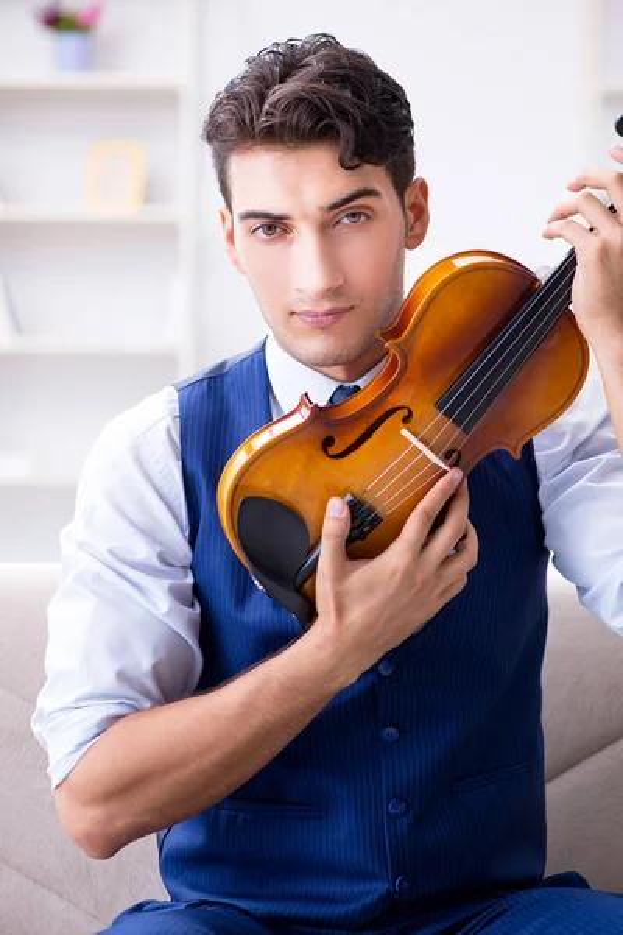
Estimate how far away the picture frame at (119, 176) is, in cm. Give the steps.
Edges: (116, 141), (116, 211)
Actual size ≈ 25.8 cm
Apparent size = 211 - 141 = 70 px
Focal length ≈ 1230 px
Distance from the camera = focal length × actual size / apparent size = 1230 × 25.8 / 70 = 453.3 cm
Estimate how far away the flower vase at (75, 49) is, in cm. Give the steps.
Edges: (53, 51), (93, 51)
Actual size ≈ 14.6 cm
Apparent size = 93 - 53 = 40 px
Distance from the camera = focal length × actual size / apparent size = 1230 × 14.6 / 40 = 448.9 cm
